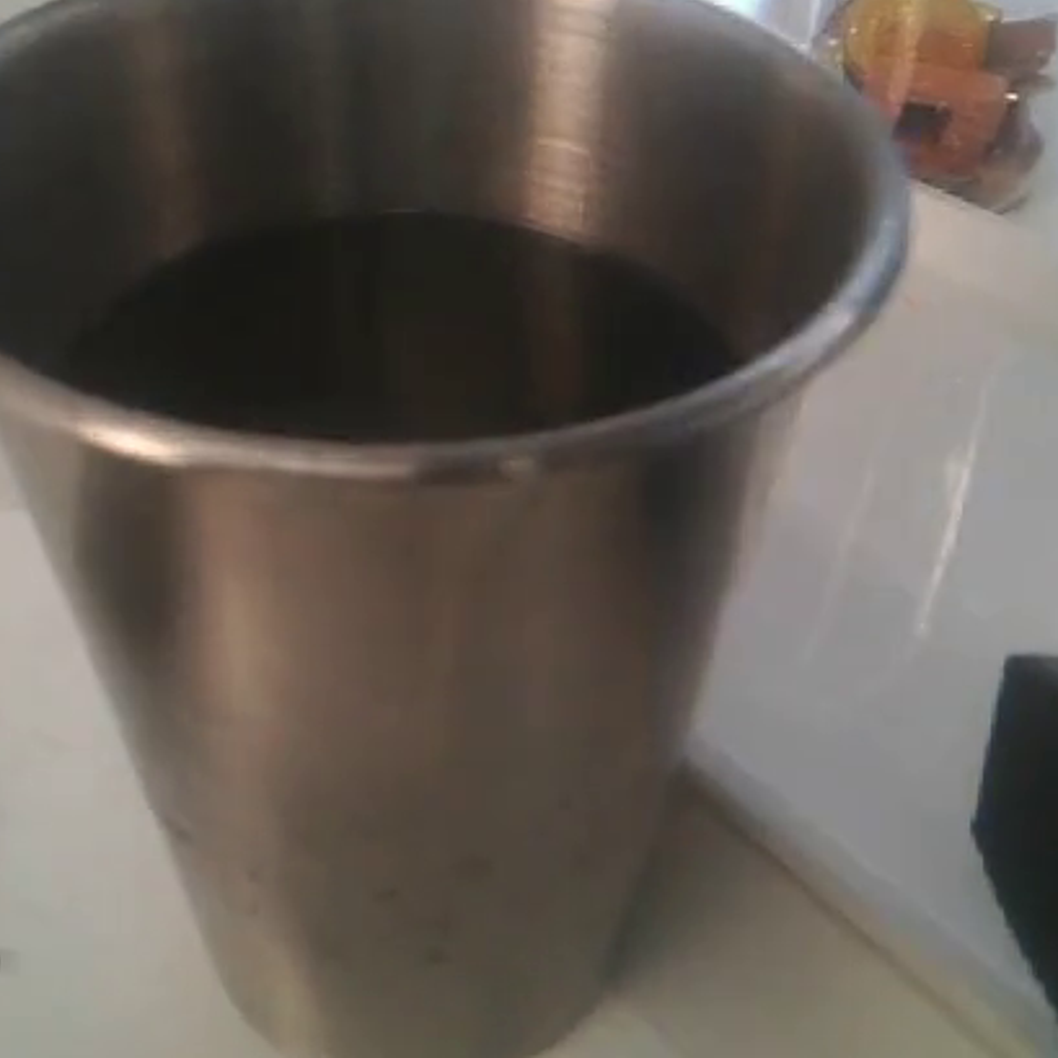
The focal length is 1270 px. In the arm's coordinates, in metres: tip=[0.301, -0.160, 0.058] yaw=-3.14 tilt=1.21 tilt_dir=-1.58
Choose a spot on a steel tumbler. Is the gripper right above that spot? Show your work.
Steel tumbler: pixel (391, 516)
Going straight down, the gripper lands at: (452, 1026)
Offset right in the picture ≈ -0.008 m
Offset up in the picture ≈ -0.015 m (measured parallel to the ground, though from here the point appears above the landing spot)
Picture right, in the arm's axes = (cos(yaw), sin(yaw)) = (cos(-3.14), sin(-3.14)) = (-1.000, -0.002)
Picture up, in the arm's axes = (-sin(yaw), cos(yaw)) = (0.002, -1.000)
Move = offset right × picture right + offset up × picture up = -0.008 × (-1.000, -0.002) + (-0.015) × (0.002, -1.000) = (0.008, 0.015) m
Goal = tip + move = (0.301, -0.160) + (0.008, 0.015) = (0.309, -0.145) m
Distance to move = √(0.008² + 0.015²) = 0.017 m
Lined up (within 0.02 m)? 0.017 < 0.02, so yes
